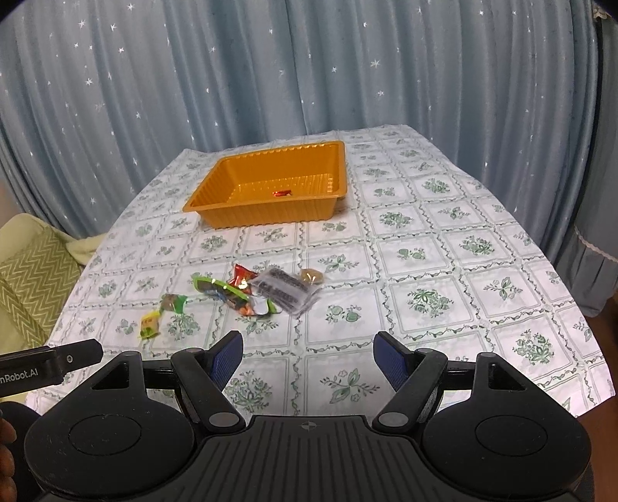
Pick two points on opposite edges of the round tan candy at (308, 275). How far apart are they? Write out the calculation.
Real size ≈ 2.9 cm
Opposite edges: (299, 274), (323, 278)
Size in the image = sqrt((323 - 299)^2 + (278 - 274)^2) = 24 px
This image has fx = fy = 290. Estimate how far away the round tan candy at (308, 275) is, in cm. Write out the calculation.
Distance = focal length * real size / size in the image = 290 * 2.9 / 24 = 35.0 cm
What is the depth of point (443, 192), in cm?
47.7
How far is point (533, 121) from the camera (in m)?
0.81
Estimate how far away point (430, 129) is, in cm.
90.8
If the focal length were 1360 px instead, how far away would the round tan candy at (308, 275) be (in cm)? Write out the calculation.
Distance = focal length * real size / size in the image = 1360 * 2.9 / 24 = 164.3 cm
